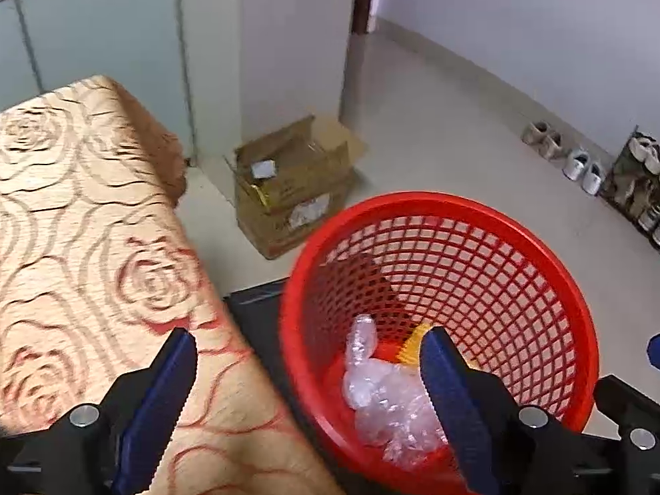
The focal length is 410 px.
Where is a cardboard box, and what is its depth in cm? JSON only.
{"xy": [300, 184], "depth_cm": 97.0}
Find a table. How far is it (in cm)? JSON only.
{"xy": [40, 224], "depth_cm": 23.9}
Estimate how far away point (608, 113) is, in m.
1.347
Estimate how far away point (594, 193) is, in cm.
134.6
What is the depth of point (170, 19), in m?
0.880
